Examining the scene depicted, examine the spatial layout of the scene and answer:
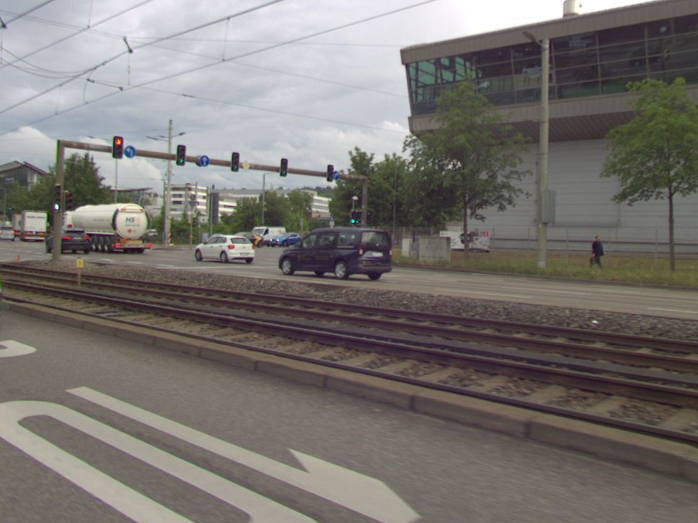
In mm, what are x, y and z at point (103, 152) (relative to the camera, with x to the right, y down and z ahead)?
(-11452, -4946, 30057)

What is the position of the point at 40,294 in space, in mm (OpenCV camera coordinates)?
(-8024, 818, 17047)

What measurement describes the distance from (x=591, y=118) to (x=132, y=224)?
103 feet

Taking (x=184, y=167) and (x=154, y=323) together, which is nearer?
(x=154, y=323)

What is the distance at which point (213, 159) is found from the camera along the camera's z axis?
111 feet

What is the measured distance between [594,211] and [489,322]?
38181 millimetres

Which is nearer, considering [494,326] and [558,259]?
[494,326]

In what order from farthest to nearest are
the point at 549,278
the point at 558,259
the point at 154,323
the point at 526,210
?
1. the point at 526,210
2. the point at 558,259
3. the point at 549,278
4. the point at 154,323

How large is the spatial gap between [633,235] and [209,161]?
29.3 metres

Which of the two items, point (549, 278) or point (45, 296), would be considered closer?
point (45, 296)

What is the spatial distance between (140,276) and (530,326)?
1556 cm

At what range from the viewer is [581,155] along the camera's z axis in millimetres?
46301

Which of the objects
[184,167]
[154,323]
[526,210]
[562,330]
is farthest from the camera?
[526,210]

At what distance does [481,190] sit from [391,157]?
33036mm

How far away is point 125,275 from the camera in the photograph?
23.1 meters

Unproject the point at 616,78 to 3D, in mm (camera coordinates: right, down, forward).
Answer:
(17294, -11455, 40398)

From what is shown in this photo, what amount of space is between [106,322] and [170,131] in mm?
45910

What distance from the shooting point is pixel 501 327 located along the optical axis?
1096cm

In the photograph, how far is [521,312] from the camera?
11810 millimetres

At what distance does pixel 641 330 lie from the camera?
10040mm

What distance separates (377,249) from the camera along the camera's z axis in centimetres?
2105

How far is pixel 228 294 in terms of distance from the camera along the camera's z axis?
54.5 feet

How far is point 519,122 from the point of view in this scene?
1774 inches
